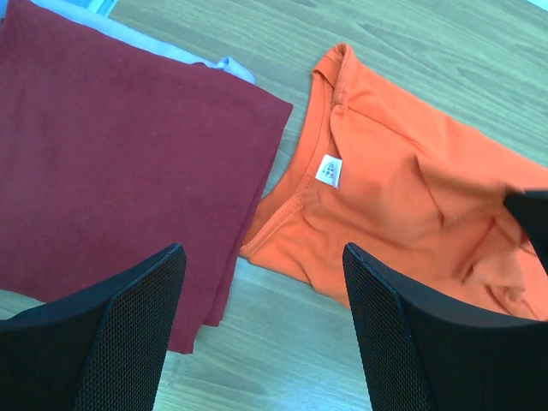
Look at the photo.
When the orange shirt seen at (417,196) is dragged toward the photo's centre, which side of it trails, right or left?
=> Right.
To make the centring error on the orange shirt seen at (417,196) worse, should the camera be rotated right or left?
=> Left.
